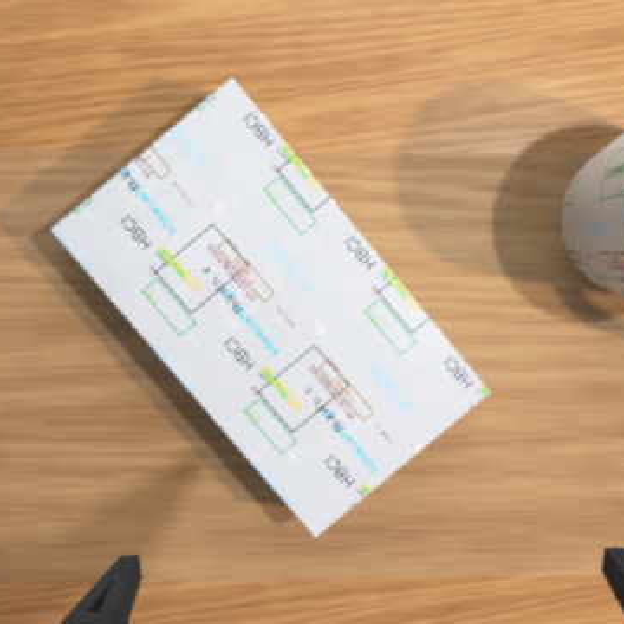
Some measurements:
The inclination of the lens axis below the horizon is 86°.
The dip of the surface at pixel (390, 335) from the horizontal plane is 0°.
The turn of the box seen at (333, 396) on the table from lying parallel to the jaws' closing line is 51°.
